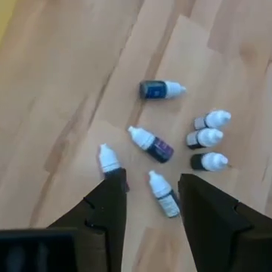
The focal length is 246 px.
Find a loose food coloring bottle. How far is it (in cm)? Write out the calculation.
Position in the image: (153, 143)
Opposite edges: (129, 128), (170, 158)
Apparent size = sqrt((170 - 129)^2 + (158 - 128)^2) = 51 px
Physical size ≈ 4.9 cm
Depth = focal length * physical size / apparent size = 246 * 4.9 / 51 = 23.6 cm
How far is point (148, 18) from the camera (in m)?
0.270
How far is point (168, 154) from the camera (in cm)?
23.6
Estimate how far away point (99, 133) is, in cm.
23.8
